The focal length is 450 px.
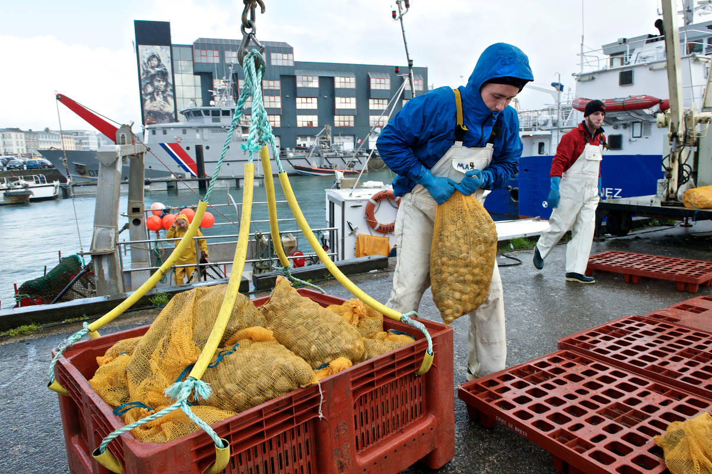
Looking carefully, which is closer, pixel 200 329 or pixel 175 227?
pixel 200 329

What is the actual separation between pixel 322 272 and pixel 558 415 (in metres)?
4.16

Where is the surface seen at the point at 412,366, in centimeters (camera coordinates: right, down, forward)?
(25, 59, 202)

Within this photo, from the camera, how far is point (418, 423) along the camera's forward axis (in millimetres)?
2088

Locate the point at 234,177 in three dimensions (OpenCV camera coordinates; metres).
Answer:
(-11.88, -5.75, 43.47)

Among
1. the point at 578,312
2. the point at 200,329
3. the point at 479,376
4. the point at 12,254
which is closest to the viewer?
the point at 200,329

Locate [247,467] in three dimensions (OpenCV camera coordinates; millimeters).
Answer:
(-374, 794, 1541)

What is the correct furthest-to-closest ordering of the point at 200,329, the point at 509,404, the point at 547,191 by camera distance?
the point at 547,191
the point at 509,404
the point at 200,329

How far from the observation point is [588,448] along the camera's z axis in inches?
80.4

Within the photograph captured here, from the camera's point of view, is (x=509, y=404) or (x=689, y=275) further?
(x=689, y=275)

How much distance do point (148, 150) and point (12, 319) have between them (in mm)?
3981

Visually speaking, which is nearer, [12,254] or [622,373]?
[622,373]

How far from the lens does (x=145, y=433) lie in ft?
4.94

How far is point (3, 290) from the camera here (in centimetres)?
1483

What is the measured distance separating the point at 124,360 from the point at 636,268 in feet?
19.1

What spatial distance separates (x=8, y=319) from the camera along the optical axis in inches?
174

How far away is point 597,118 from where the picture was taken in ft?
17.0

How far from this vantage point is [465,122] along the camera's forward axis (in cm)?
263

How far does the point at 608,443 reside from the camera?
6.71 feet

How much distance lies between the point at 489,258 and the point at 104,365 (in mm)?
2038

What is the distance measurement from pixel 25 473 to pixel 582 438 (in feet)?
9.20

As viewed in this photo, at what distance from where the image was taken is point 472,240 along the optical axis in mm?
2523

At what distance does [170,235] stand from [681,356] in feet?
27.1
